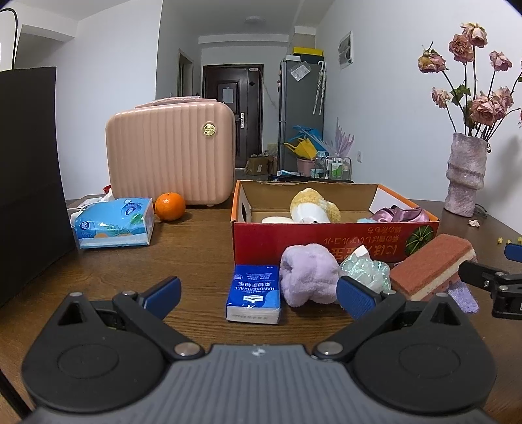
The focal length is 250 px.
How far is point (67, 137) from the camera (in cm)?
233.8
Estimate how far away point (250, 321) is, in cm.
22.8
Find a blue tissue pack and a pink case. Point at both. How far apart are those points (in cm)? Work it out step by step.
Blue tissue pack: at (254, 301), depth: about 22.8 cm
Pink case: at (160, 150), depth: about 48.1 cm
Offset in the image plane: about 30.7 cm
Depth offset = 48.1 - 22.8 = 25.3 cm
Total distance = sqrt(offset in the image plane^2 + depth offset^2) = sqrt(30.7^2 + 25.3^2) = 39.8 cm
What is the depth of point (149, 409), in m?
0.035
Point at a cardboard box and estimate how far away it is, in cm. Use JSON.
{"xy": [260, 243], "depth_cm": 30.5}
